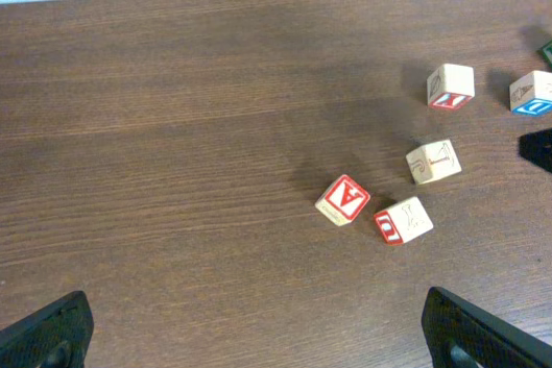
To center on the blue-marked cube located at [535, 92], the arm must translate right.
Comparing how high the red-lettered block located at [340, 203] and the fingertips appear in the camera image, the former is higher.
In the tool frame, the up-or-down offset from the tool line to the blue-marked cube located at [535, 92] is 1.3 cm up.
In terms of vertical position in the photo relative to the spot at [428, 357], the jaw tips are further up.
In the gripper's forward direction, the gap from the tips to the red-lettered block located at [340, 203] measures 17.5 cm.
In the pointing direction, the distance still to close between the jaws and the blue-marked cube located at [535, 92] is 26.2 cm.
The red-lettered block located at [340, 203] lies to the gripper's right.
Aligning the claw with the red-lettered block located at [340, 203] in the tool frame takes 6.7 cm right and 6.2 cm down.
